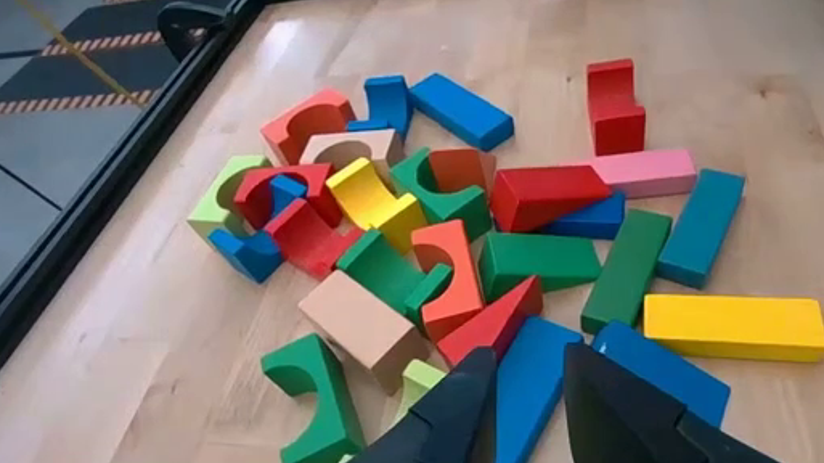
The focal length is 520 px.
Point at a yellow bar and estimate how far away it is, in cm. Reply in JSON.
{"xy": [710, 327], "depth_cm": 23.3}
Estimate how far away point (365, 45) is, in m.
0.475
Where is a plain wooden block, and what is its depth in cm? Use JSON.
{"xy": [354, 319], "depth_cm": 25.2}
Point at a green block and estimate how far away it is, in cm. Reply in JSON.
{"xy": [614, 303], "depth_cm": 25.0}
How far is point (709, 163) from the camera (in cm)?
31.3
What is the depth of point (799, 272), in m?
0.258
